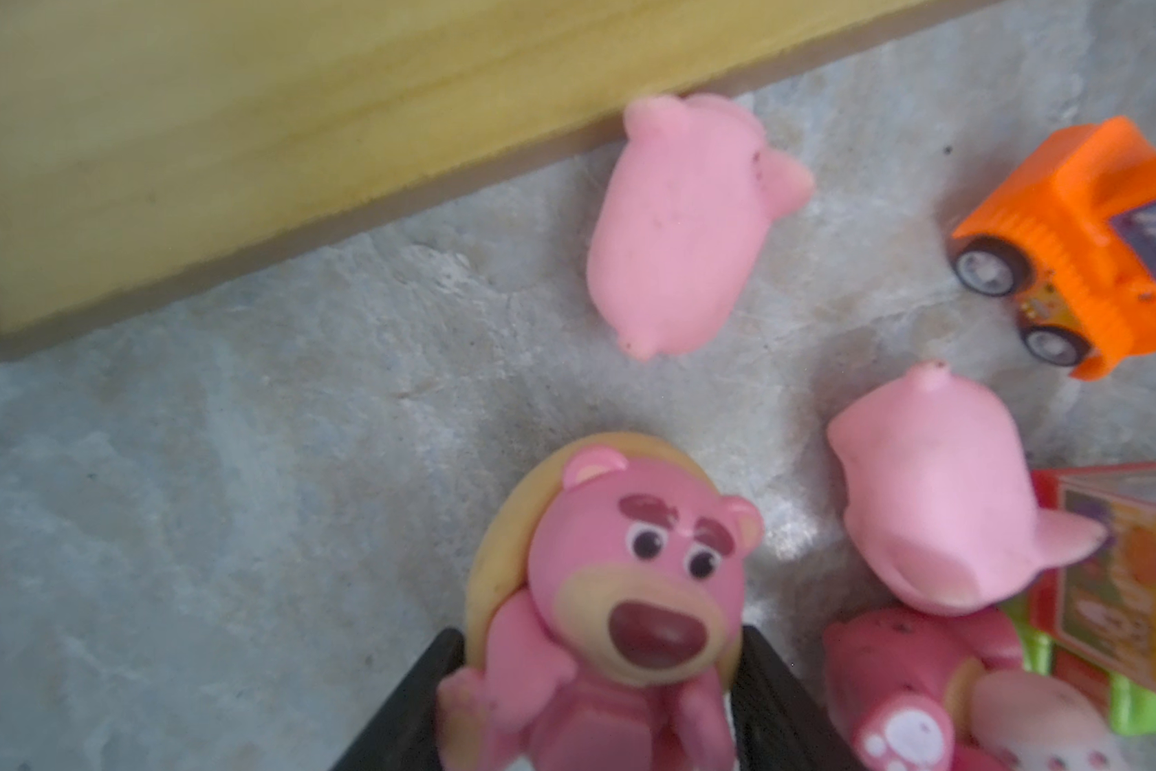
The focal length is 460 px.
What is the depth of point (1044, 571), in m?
0.091
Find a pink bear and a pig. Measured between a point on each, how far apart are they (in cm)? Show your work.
Pink bear: pixel (595, 695), depth ≈ 7.3 cm
Pig: pixel (700, 188), depth ≈ 7.7 cm
Difference across the image ≈ 7.8 cm
Depth difference = 7.7 − 7.3 = 0.4 cm
Distance = √(difference across the image² + depth difference²) = √(7.8² + 0.4²) = 7.8 cm
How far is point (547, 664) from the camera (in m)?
0.073
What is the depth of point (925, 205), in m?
0.105
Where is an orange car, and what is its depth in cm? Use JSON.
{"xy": [1099, 234], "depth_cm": 8.4}
